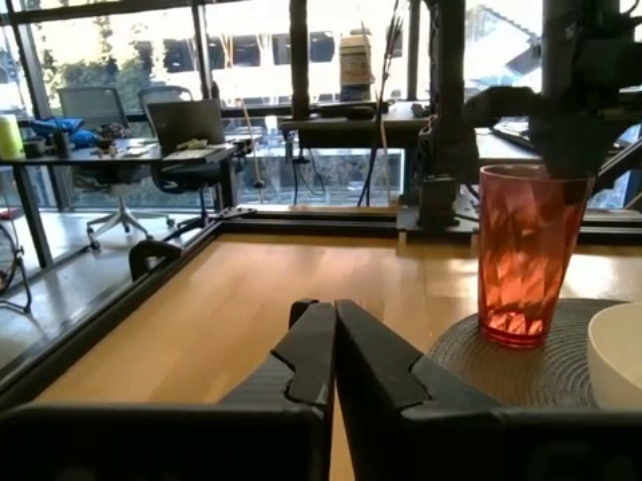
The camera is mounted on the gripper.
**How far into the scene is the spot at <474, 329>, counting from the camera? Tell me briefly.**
Its depth is about 448 mm.

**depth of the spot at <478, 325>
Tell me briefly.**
The depth is 455 mm.

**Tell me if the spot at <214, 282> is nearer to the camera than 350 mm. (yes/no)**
no

